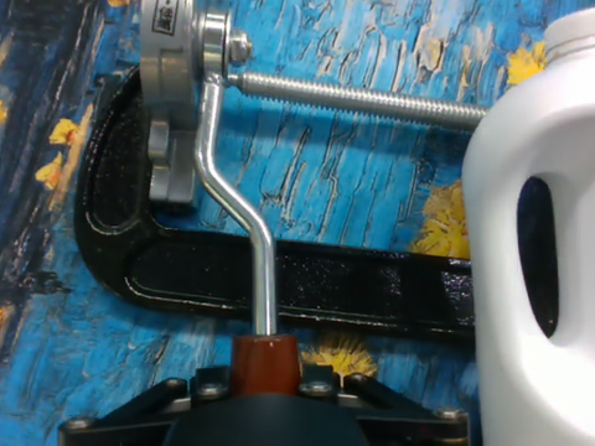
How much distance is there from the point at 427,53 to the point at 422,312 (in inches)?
6.12

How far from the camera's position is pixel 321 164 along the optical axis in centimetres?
32.7

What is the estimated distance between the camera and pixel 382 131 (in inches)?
13.12

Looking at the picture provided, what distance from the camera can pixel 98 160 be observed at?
302mm

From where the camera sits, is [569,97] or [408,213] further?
[408,213]

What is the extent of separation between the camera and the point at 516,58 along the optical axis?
1.139 feet

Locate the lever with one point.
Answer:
(263, 254)

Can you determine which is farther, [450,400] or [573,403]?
[450,400]

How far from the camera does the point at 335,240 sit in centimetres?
32.2

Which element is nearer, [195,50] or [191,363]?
[195,50]

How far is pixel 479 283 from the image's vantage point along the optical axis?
262 millimetres

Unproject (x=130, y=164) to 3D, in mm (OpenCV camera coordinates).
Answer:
(-91, -32, 302)

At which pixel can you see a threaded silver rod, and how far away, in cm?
(357, 97), 30.4 cm

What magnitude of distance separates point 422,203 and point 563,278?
88mm

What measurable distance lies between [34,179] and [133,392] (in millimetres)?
131

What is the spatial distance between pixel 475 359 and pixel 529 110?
147 mm

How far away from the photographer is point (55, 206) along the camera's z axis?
0.31 meters

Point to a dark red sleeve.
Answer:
[267, 359]

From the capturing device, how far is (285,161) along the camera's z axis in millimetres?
325

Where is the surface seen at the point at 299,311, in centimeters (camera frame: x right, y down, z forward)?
(0.1, 4.8, 30.2)
